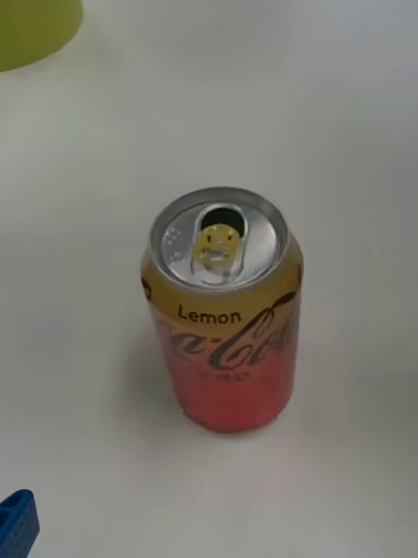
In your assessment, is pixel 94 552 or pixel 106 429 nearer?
pixel 94 552

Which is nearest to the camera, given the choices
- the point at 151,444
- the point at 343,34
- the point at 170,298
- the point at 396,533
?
the point at 170,298

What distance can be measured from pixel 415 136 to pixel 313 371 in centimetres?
22.4

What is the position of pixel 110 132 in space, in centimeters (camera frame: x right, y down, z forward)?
(-7.6, -11.4, 47.4)

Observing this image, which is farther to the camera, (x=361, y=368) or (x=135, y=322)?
(x=135, y=322)

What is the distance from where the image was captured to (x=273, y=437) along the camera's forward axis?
0.302 m

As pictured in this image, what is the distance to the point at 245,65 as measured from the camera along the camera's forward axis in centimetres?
51.9

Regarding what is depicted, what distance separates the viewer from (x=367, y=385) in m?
0.316

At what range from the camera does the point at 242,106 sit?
48.3 centimetres

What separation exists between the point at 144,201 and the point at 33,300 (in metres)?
0.107

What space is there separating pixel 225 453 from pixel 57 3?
425 mm

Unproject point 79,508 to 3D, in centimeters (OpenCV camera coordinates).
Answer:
(-6.6, 11.7, 28.8)

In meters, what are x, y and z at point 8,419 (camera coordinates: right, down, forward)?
(-0.112, 0.079, 0.323)

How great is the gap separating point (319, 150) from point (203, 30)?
195mm

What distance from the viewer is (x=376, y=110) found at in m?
0.468

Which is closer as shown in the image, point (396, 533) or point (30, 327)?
point (396, 533)

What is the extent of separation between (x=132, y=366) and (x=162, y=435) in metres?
0.048

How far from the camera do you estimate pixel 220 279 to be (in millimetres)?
215

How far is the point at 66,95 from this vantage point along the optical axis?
509 mm

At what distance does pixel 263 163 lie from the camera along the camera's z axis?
43.8cm

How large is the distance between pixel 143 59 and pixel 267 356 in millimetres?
377

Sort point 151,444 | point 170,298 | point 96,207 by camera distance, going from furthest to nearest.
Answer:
1. point 96,207
2. point 151,444
3. point 170,298

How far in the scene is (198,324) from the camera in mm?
220
